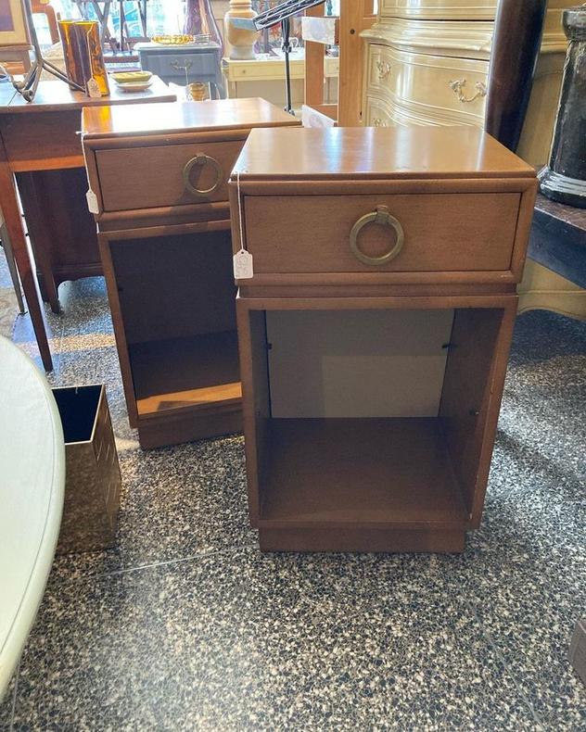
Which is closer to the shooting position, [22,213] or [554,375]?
[554,375]

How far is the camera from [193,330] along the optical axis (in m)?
1.71

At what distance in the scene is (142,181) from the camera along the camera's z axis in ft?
3.91

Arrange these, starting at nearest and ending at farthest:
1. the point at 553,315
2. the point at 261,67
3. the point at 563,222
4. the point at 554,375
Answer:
the point at 563,222 → the point at 554,375 → the point at 553,315 → the point at 261,67

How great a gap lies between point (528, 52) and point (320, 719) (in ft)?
4.58

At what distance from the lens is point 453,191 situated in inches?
32.1

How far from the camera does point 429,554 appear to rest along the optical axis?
45.9 inches

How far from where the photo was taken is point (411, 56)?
5.96 ft

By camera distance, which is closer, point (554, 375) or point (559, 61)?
point (559, 61)

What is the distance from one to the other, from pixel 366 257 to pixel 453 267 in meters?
0.13

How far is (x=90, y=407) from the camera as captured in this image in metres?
1.27

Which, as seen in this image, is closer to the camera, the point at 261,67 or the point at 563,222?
the point at 563,222

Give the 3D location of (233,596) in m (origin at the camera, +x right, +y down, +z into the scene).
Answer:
(-0.11, 0.42, 1.09)

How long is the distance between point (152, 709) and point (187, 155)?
0.98m

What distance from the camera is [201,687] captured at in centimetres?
94

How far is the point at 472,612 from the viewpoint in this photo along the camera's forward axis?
41.3 inches

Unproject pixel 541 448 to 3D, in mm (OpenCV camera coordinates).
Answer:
(599, 200, 1441)

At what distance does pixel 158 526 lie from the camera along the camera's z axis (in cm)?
124

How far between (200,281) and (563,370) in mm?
1089

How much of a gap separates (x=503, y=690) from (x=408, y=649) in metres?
0.15

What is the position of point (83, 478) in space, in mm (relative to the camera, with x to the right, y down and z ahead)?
(-387, 209, 1105)

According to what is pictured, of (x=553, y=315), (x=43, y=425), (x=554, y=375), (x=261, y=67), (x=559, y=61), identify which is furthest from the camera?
(x=261, y=67)

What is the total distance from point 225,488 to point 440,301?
0.69m
